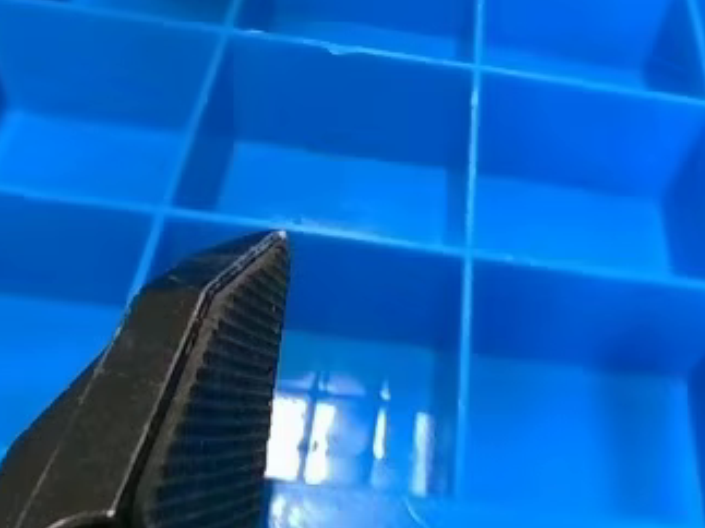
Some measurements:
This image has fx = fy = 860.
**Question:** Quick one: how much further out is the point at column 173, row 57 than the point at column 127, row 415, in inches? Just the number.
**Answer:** 4.3

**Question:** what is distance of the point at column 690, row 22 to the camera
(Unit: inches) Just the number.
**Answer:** 7.5

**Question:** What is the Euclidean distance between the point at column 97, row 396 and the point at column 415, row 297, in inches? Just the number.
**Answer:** 3.6

